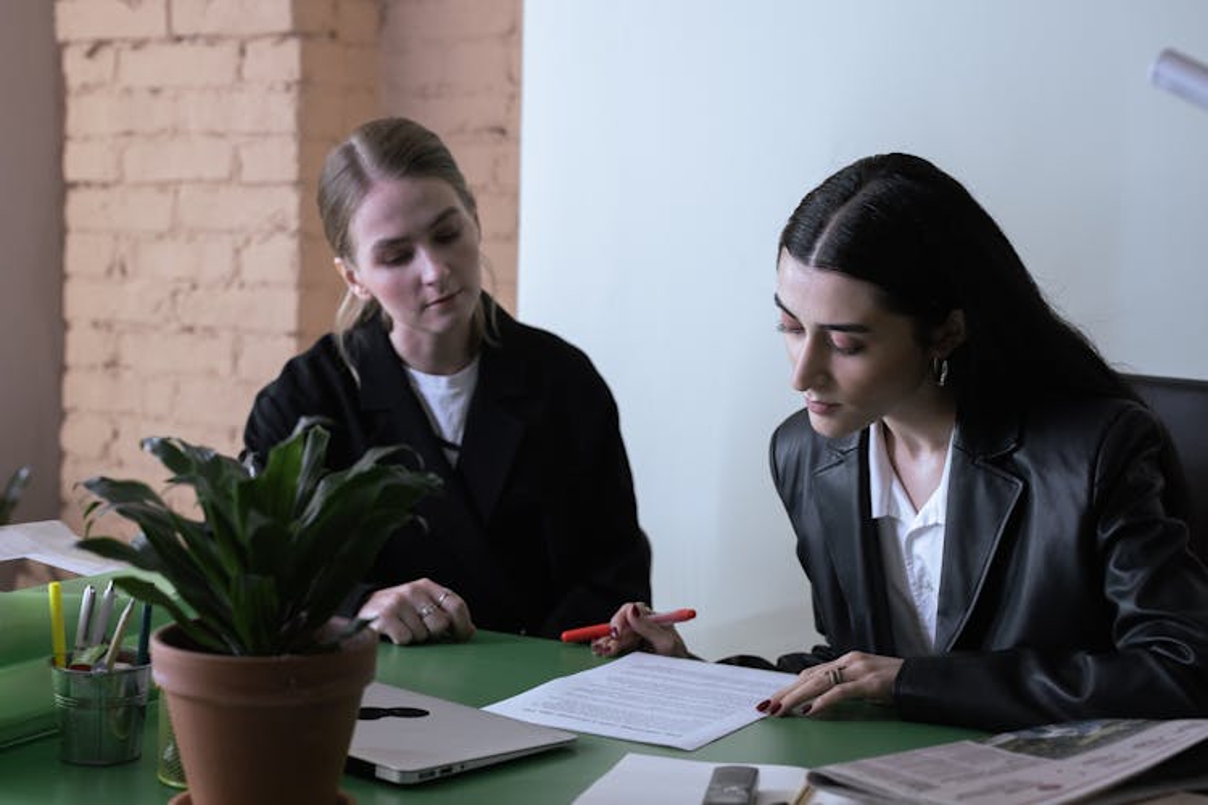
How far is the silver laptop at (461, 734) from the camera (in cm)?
131.6
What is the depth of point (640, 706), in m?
1.49
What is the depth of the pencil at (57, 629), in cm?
131.8
